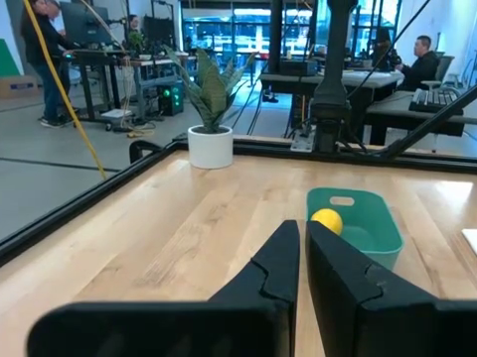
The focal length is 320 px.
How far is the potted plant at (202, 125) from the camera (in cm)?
63.7
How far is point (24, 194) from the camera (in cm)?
233.4
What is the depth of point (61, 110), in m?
4.017
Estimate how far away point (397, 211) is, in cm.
52.4
